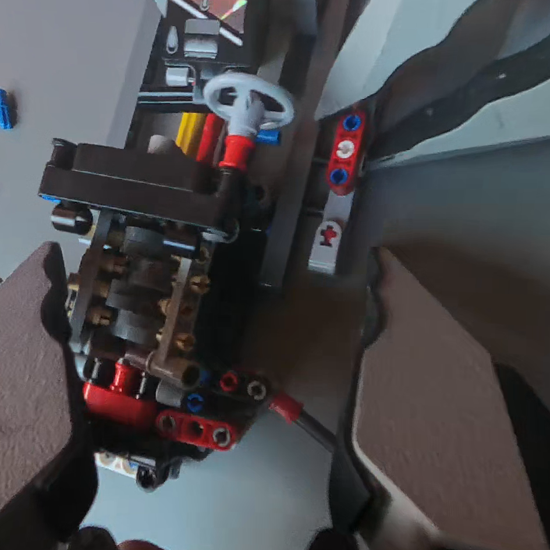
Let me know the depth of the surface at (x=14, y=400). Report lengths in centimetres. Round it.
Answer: 7 cm
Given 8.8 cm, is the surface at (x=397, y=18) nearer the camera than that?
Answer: no
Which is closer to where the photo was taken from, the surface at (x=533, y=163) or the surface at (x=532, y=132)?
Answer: the surface at (x=532, y=132)
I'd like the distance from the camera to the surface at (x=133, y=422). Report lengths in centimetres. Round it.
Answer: 12 cm
